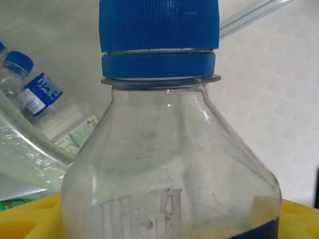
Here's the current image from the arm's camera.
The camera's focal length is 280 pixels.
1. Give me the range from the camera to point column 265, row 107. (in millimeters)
around 725 millimeters
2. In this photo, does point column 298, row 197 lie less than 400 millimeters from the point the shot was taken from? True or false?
false
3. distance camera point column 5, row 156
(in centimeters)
around 17.7 centimeters
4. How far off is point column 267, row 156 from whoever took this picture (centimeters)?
around 70.9 centimeters
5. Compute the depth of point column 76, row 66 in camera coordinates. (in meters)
around 0.424 meters
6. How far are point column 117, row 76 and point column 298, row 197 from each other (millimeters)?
around 715 millimeters
